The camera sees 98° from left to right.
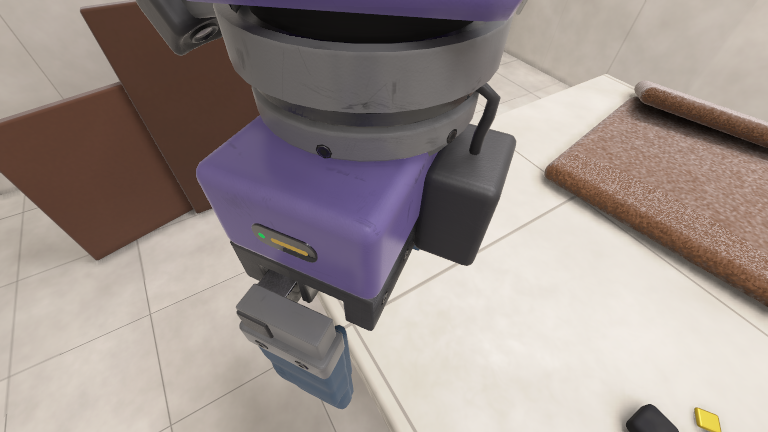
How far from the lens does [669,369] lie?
54.0cm

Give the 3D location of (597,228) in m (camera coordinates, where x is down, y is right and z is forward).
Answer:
(0.027, 0.463, 0.729)

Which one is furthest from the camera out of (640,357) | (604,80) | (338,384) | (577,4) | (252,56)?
(577,4)

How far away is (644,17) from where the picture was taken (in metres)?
2.078

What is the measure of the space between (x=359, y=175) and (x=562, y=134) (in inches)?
40.90

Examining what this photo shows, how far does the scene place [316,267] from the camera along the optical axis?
8.7 cm

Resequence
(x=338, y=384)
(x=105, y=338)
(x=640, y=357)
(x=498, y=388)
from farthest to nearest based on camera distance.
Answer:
(x=105, y=338)
(x=640, y=357)
(x=498, y=388)
(x=338, y=384)

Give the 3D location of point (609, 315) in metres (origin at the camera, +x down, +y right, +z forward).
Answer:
(0.177, 0.401, 0.598)

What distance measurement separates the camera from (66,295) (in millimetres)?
1389

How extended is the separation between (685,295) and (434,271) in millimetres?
468

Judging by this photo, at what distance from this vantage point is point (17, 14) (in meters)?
1.372

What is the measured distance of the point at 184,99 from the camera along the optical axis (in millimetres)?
1362

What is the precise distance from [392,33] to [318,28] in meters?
0.014

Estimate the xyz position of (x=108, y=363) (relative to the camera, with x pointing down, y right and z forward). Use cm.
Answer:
(53.5, -100.0, 122.0)

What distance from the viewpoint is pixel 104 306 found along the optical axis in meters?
1.362

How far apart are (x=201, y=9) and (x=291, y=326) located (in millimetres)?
108

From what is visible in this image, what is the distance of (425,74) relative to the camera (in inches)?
2.48

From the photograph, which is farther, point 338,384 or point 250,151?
point 338,384

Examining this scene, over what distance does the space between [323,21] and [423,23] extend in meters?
0.019

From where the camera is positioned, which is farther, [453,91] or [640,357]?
[640,357]

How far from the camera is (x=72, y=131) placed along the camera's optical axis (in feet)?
3.972

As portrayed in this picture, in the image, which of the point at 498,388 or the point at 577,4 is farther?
the point at 577,4

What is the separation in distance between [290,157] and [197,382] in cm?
140.9
